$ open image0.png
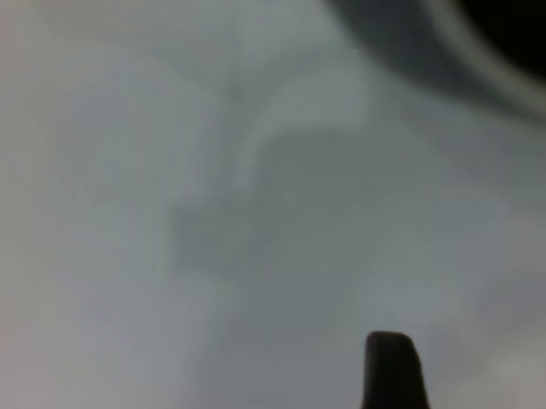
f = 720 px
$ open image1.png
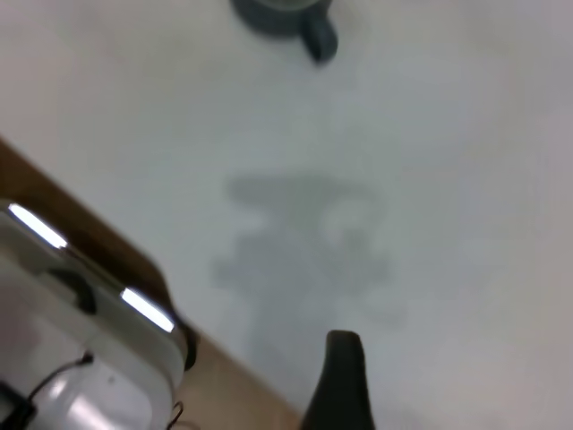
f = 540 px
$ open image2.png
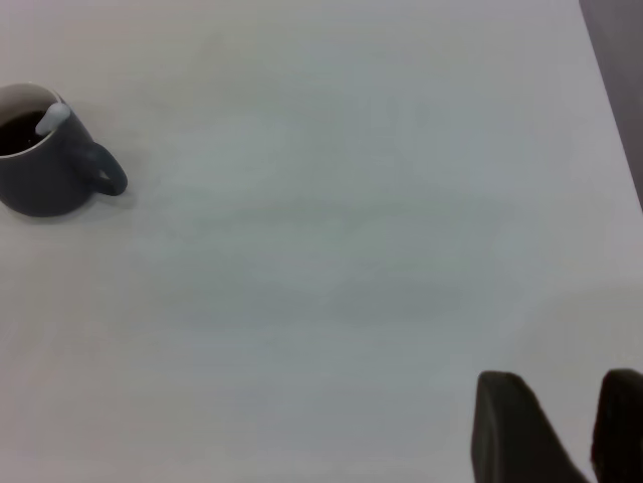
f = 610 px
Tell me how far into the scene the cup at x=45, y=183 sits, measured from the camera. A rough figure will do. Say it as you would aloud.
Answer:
five hundred twenty-three millimetres
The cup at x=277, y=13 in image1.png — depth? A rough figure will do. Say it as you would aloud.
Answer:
four hundred fifty-one millimetres
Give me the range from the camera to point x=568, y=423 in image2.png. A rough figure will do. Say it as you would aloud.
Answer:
four hundred sixty-nine millimetres
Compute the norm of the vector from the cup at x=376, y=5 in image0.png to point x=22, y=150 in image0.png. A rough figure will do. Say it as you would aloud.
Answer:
one hundred four millimetres
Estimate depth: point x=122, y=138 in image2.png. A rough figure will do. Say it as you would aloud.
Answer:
five hundred ninety-four millimetres
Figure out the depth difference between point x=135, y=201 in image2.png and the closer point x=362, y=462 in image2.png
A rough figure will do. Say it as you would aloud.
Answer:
one hundred eight millimetres
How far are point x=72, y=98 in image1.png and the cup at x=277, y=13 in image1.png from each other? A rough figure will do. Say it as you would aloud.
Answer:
two hundred four millimetres
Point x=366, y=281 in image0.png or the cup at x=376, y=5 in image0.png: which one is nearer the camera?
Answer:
the cup at x=376, y=5 in image0.png
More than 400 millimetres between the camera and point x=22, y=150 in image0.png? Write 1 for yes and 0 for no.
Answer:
0
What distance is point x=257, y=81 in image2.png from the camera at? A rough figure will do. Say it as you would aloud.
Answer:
six hundred thirty-four millimetres
